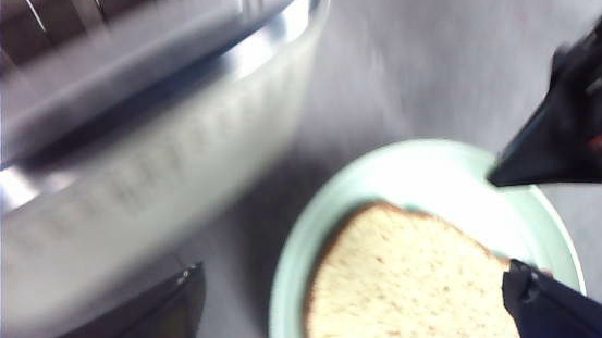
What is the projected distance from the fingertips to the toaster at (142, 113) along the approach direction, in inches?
About 3.3 in, forward only.
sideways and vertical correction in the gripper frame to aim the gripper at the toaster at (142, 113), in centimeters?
It's 8.7 cm left and 2.6 cm up.
